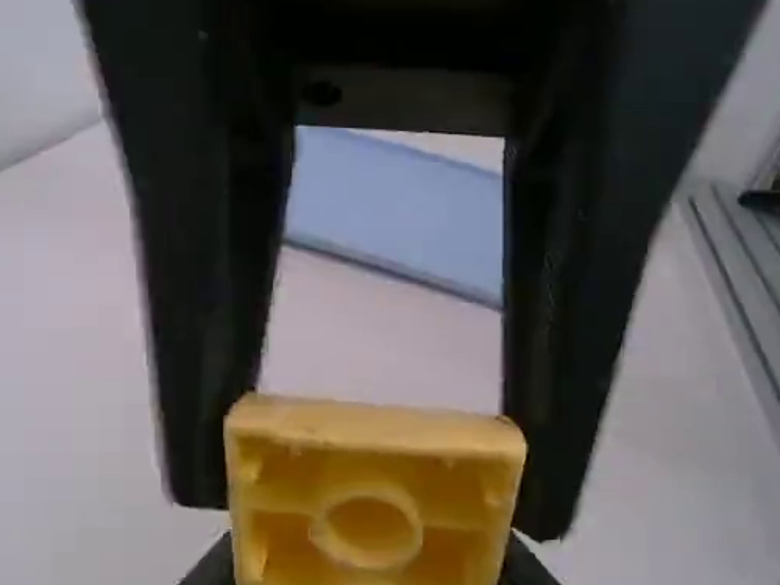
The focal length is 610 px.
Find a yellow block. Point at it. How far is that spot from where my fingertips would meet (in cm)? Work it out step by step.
Where the fingertips would meet: at (364, 554), depth ≈ 9.5 cm
Yellow block: at (373, 492), depth ≈ 6.6 cm
Forward = object depth − fingertip depth = 6.6 − 9.5 = -2.9 cm
Right of the fingertips ≈ 0.1 cm
Down from the fingertips ≈ -1.7 cm
Total distance = √(forward² + right² + down²) = √((-2.9)² + 0.1² + (-1.7)²) = 3.4 cm
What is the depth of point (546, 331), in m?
0.06
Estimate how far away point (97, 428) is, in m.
0.34
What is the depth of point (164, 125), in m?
0.06
